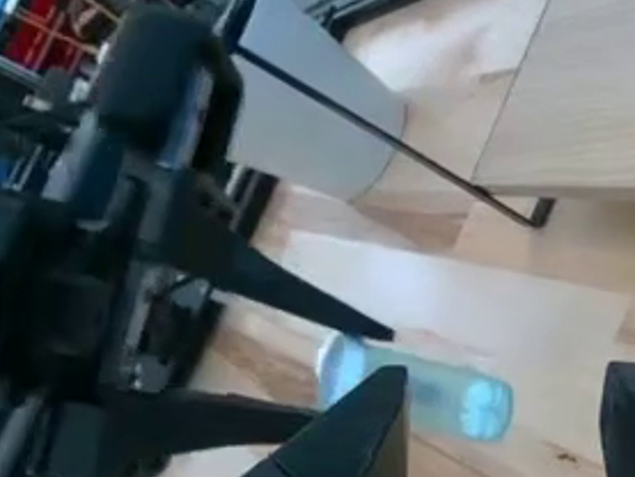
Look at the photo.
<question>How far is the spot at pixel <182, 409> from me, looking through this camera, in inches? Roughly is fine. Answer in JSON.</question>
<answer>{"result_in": 9}</answer>
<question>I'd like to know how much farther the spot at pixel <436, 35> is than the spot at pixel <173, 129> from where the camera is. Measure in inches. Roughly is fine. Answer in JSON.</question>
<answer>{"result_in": 14}</answer>
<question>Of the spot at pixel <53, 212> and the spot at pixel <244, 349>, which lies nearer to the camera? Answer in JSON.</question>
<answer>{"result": "spot at pixel <53, 212>"}</answer>
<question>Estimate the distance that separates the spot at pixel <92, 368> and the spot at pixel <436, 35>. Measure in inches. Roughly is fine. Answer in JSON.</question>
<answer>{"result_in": 18}</answer>
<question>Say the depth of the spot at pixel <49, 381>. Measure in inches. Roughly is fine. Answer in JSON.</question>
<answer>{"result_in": 8}</answer>
